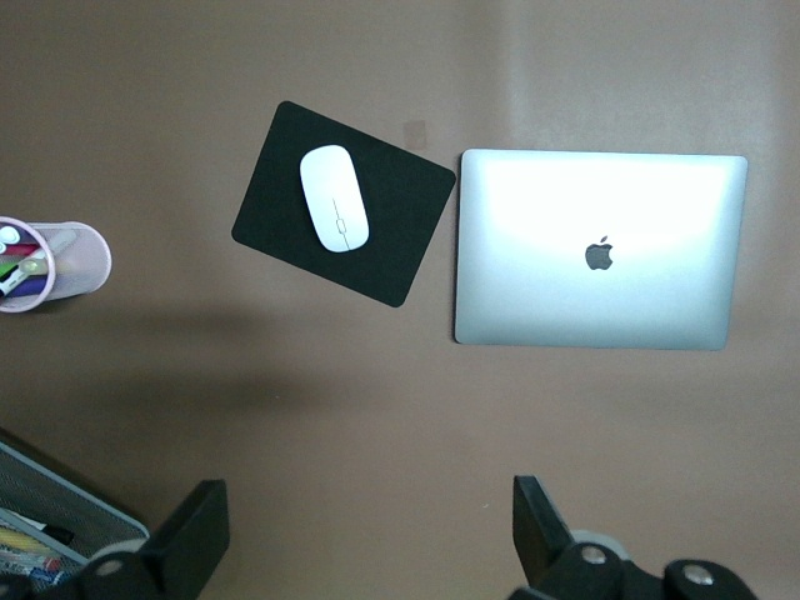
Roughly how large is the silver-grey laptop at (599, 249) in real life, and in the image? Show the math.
Actual size ≈ 30.0 cm
Opposite edges: (458, 246), (735, 253)
Apparent size = √((735 − 458)² + (253 − 246)²) = 277 px
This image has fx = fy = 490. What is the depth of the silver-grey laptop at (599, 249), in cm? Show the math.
Distance from the camera = focal length × actual size ÷ apparent size = 490 × 30.0 ÷ 277 = 53.1 cm
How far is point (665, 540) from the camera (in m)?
0.58
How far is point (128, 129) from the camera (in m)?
0.52
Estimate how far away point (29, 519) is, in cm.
54.7
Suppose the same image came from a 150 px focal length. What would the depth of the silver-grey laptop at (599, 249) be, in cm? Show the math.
Distance from the camera = focal length × actual size ÷ apparent size = 150 × 30.0 ÷ 277 = 16.2 cm
